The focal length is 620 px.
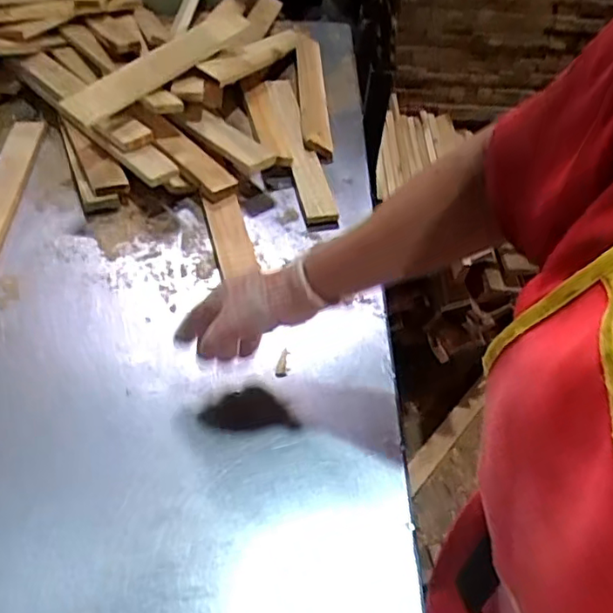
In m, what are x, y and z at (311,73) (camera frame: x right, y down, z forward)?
(0.011, -0.495, 1.310)

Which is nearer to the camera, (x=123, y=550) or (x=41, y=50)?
(x=123, y=550)

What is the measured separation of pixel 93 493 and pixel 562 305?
1.662ft

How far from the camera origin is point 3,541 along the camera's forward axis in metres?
0.574

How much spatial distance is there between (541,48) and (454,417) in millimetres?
1415

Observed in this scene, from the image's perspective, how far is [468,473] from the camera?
1524 millimetres

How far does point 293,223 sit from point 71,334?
14.11 inches

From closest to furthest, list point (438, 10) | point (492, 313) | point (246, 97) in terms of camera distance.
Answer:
1. point (246, 97)
2. point (492, 313)
3. point (438, 10)

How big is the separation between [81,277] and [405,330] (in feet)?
2.867

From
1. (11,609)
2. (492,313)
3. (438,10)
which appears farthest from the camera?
(438,10)

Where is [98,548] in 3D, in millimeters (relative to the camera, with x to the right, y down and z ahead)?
(-194, 226, 575)

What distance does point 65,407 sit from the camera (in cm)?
68.5

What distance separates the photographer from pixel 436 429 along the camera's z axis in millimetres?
1604

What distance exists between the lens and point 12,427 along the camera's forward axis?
65.3cm

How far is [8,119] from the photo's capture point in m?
1.103

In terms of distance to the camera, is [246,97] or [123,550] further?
[246,97]

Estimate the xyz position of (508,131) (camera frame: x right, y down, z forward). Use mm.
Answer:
(143, -124, 434)

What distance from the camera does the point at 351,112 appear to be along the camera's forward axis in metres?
1.177

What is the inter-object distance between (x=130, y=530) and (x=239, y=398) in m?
0.180

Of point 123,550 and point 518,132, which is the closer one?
point 518,132

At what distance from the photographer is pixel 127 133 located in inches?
37.10

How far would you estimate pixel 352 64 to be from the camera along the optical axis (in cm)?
127.1

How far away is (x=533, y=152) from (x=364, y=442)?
1.218ft
